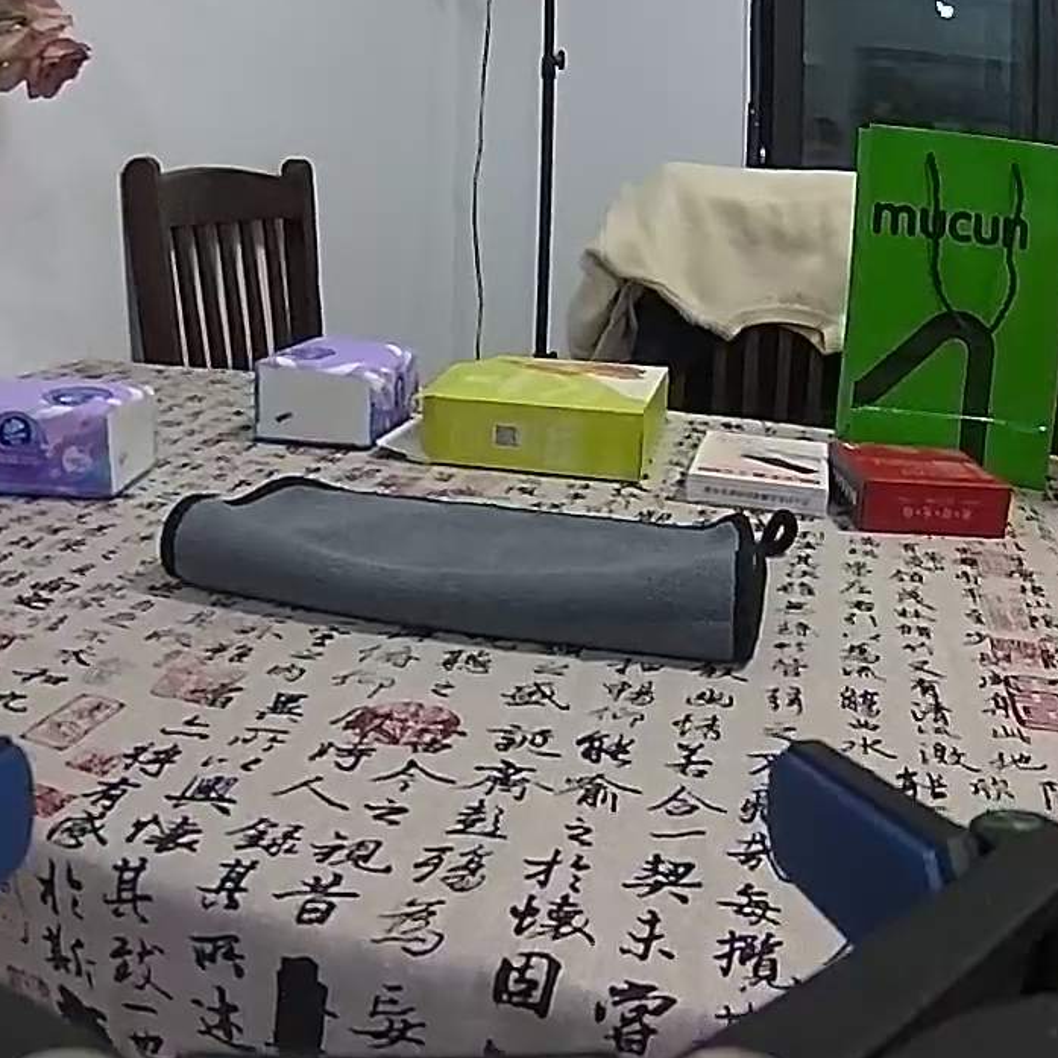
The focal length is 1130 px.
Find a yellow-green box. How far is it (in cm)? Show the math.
Pixel: (556, 418)
Edge pixels: (422, 402), (661, 427)
Size in the image = √((661 − 422)² + (427 − 402)²) = 240 px
Real size ≈ 17.3 cm
Depth = focal length × real size / size in the image = 1130 × 17.3 / 240 = 81.5 cm
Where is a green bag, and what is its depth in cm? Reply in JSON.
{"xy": [952, 349], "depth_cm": 79.5}
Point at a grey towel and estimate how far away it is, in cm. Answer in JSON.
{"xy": [413, 562], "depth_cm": 54.4}
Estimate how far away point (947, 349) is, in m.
0.80
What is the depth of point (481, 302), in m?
2.22
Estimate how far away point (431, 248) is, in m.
2.15
